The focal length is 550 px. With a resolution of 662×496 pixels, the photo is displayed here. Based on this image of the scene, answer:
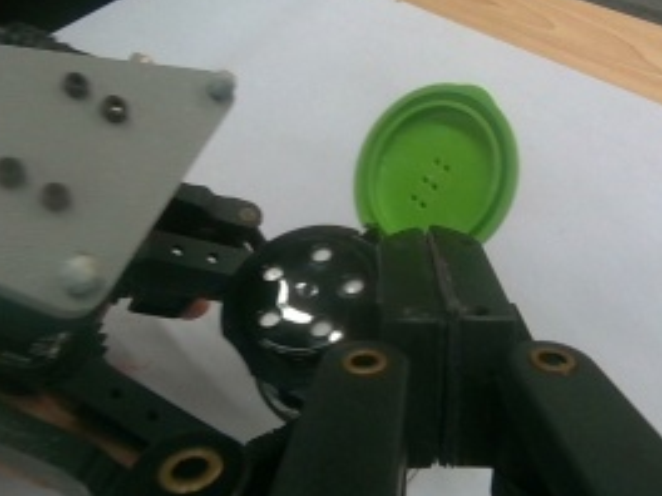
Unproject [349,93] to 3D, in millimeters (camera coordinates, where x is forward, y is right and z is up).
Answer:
(322, 12, 92)

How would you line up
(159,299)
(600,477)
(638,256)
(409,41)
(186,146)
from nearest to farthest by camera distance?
1. (600,477)
2. (186,146)
3. (159,299)
4. (638,256)
5. (409,41)

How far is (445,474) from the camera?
18.9cm

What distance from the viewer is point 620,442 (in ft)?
0.210

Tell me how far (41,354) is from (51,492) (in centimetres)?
14.4

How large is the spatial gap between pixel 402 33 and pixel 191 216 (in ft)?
0.801

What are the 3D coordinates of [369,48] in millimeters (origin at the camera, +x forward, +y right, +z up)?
(345, 26, 127)

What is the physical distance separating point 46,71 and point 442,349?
7.2 cm

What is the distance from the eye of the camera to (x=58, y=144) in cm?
7.5

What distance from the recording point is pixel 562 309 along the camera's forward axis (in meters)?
0.216

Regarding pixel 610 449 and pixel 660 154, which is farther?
pixel 660 154

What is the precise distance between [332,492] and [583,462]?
0.029 metres

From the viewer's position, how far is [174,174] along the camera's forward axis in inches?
3.23

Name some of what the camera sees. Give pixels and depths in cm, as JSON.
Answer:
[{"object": "green flip lid", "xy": [437, 176], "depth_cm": 12.2}]

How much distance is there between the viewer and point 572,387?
0.246 ft

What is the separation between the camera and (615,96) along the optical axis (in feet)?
0.919

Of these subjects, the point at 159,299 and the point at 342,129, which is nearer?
the point at 159,299

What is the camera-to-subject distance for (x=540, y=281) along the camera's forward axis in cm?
22.5
